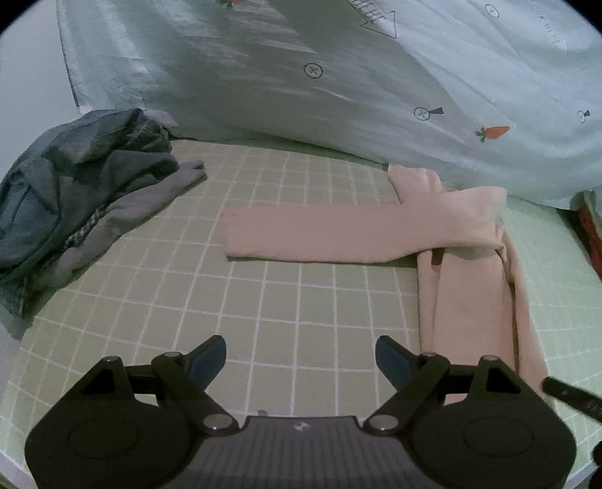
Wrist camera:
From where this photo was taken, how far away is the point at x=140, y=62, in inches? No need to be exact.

14

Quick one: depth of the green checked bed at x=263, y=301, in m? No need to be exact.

0.28

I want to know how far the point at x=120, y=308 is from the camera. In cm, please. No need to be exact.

25

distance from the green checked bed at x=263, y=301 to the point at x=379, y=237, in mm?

181

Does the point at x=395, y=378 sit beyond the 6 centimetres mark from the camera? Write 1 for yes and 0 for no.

1

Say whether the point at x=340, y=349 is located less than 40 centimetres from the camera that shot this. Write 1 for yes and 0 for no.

1

